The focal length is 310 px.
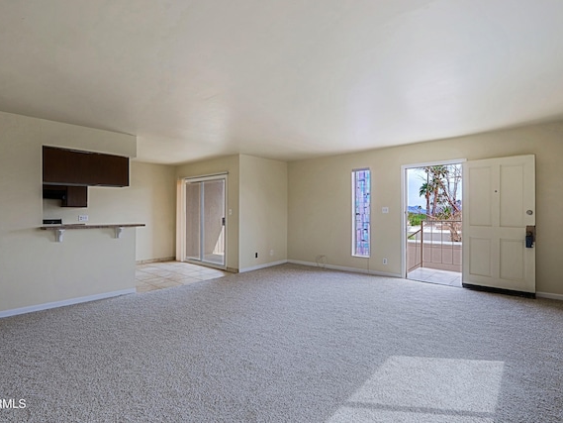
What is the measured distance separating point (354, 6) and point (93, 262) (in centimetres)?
440

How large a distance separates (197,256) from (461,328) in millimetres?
5707

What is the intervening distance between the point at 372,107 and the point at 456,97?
2.76 feet

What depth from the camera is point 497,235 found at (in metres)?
4.76

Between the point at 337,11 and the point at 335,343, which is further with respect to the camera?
the point at 335,343

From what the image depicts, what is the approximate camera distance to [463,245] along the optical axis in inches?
199

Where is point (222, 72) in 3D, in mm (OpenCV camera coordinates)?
(-516, -1194, 2696)

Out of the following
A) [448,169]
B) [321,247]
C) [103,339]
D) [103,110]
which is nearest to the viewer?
[103,339]

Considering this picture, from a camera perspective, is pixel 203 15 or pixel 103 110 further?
pixel 103 110

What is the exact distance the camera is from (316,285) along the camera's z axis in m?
5.22

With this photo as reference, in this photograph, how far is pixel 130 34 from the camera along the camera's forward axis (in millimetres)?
2079

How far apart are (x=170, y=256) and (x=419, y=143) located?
20.6 ft

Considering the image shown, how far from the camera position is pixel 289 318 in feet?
12.0

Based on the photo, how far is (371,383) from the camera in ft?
7.58

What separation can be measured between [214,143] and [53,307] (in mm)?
3308

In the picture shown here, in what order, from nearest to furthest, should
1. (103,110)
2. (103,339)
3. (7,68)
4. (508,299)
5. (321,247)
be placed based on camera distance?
(7,68)
(103,339)
(103,110)
(508,299)
(321,247)

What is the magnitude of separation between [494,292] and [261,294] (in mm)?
3487

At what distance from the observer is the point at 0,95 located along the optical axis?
10.2 ft

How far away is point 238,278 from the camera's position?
573cm

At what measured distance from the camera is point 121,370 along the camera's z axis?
7.90ft

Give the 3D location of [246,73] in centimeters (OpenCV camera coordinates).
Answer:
(-30, -119, 272)

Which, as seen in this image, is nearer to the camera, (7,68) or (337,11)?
(337,11)

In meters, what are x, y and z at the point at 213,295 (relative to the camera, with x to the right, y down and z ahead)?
(-1.02, 1.24, 4.61)
